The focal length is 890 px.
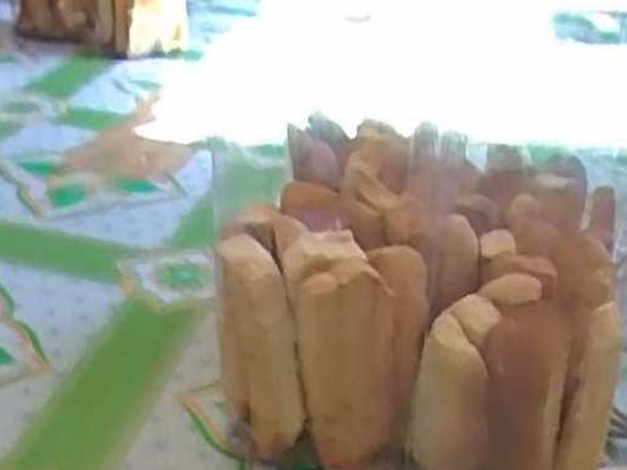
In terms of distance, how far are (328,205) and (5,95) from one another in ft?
2.130

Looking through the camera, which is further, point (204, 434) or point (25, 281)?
point (25, 281)

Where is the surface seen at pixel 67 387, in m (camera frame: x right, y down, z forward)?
(-0.160, 0.100, 0.576)

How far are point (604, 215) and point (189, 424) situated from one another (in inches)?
11.73

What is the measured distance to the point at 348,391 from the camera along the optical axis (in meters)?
0.489

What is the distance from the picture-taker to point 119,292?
68.7cm

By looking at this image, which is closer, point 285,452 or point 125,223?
point 285,452

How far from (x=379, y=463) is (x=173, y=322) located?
0.219 m

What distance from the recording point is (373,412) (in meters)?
0.500

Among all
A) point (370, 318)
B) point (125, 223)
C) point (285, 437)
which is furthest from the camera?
point (125, 223)

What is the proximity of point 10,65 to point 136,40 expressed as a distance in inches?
8.86

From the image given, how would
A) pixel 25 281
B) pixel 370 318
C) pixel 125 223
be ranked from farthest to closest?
1. pixel 125 223
2. pixel 25 281
3. pixel 370 318

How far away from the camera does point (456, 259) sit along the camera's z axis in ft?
1.631

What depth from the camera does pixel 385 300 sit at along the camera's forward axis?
46.1 cm

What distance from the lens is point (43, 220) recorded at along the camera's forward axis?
0.792 m

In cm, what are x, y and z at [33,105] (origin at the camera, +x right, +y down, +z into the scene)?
(-30.6, -14.2, 98.2)

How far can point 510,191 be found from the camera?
0.573 metres

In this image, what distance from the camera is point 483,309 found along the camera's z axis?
47.0 cm

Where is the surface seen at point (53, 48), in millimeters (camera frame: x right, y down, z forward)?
(-326, -234, 1128)

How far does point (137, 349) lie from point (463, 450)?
0.251m

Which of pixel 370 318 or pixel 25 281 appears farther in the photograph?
pixel 25 281

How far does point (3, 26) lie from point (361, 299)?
0.825 metres

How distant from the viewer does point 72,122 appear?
968 millimetres
